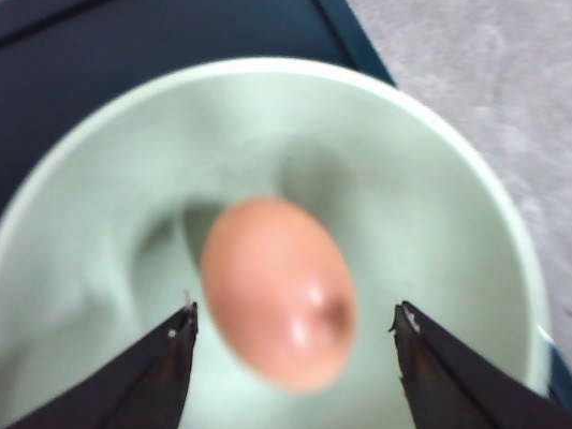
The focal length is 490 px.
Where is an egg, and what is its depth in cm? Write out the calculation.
Pixel: (279, 290)
Edge pixels: (236, 205), (326, 385)
Size in the image = √((326 − 236)² + (385 − 205)²) = 201 px
Physical size ≈ 5.8 cm
Depth = focal length × physical size ÷ size in the image = 490 × 5.8 ÷ 201 = 14.1 cm
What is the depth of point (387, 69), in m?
0.196
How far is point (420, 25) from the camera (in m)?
0.201
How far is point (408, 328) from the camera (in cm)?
11.2
